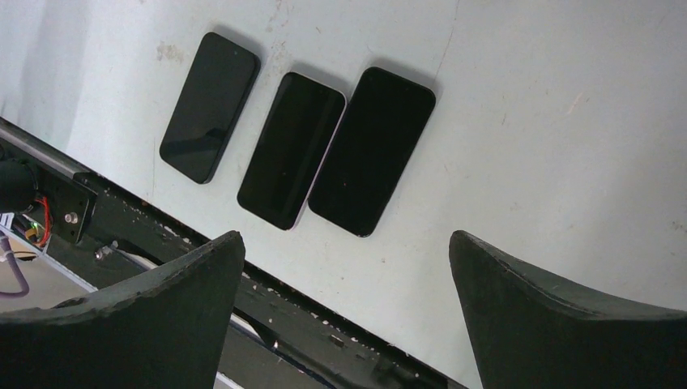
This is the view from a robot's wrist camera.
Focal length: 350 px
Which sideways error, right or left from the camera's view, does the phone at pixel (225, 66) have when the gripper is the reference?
left
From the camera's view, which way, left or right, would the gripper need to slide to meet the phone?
left
